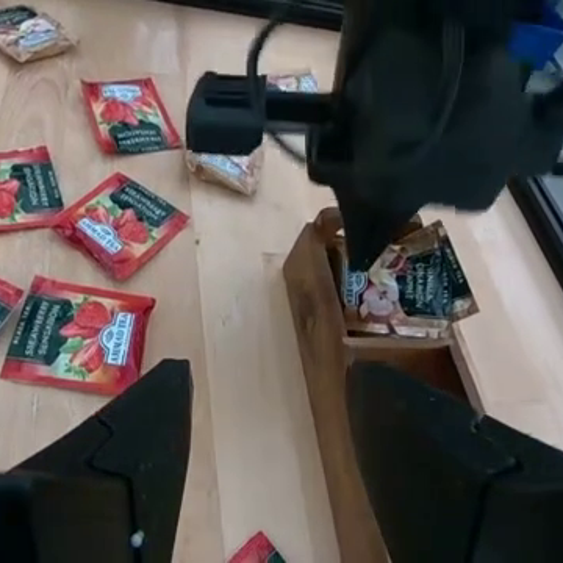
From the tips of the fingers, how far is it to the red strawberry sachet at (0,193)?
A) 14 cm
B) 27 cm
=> B)
